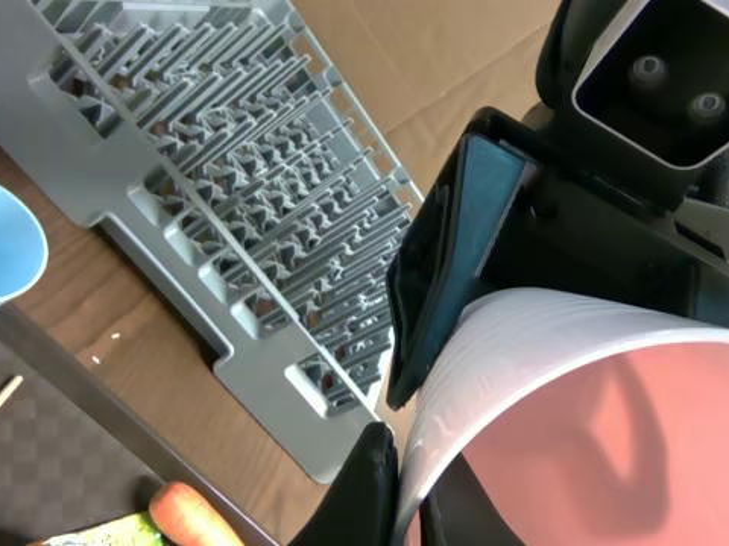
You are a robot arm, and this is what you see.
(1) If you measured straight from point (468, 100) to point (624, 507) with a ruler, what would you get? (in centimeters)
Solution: Just about 79.7 centimeters.
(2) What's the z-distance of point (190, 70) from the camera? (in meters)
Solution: 0.588 meters from the camera.
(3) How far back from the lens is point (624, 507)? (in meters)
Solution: I'd say 0.114 meters.
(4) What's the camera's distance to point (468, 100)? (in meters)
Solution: The camera is 0.821 meters from point (468, 100).
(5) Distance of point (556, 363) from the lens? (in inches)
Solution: That's 2.7 inches.
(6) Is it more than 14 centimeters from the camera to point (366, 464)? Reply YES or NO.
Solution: NO
